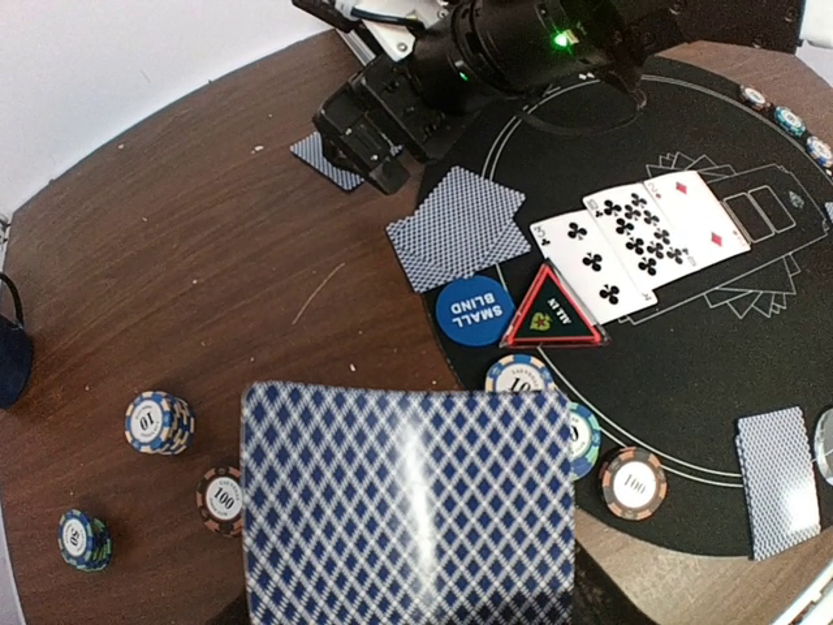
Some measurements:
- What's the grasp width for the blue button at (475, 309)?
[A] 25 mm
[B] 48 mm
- [B] 48 mm
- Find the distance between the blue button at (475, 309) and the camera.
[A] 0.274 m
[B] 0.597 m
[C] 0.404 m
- [A] 0.274 m
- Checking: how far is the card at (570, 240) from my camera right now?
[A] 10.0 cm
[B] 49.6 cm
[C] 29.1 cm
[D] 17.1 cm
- [C] 29.1 cm
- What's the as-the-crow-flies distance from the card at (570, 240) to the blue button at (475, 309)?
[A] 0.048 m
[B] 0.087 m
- [B] 0.087 m
